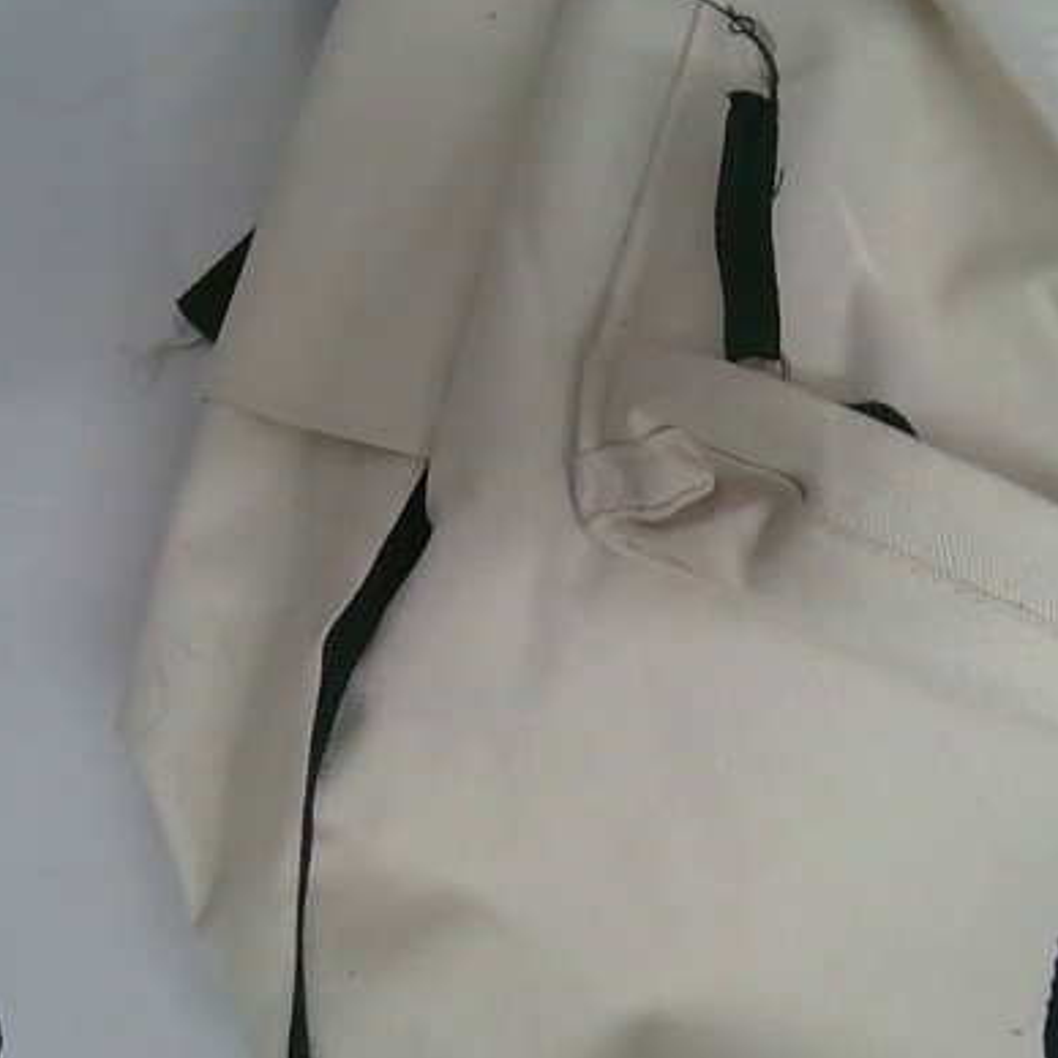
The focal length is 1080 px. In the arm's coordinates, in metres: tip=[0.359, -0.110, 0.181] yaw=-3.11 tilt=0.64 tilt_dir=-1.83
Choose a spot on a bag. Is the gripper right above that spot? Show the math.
Bag: pixel (715, 846)
Where the gripper would land: (385, 867)
Gap right in the image ≈ 0.067 m
Gap up in the image ≈ 0.003 m
Image right, in the arm's axes = (cos(yaw), sin(yaw)) = (cos(-3.11), sin(-3.11)) = (-1.000, -0.032)
Image up, in the arm's axes = (-sin(yaw), cos(yaw)) = (0.032, -1.000)
Move = gap right × image right + gap up × image up = 0.067 × (-1.000, -0.032) + 0.003 × (0.032, -1.000) = (-0.067, -0.005) m
Goal = tip + move = (0.359, -0.110) + (-0.067, -0.005) = (0.292, -0.115) m
Distance to move = √((-0.067)² + (-0.005)²) = 0.067 m
Lined up (within 0.02 m)? 0.067 ≥ 0.02, so no
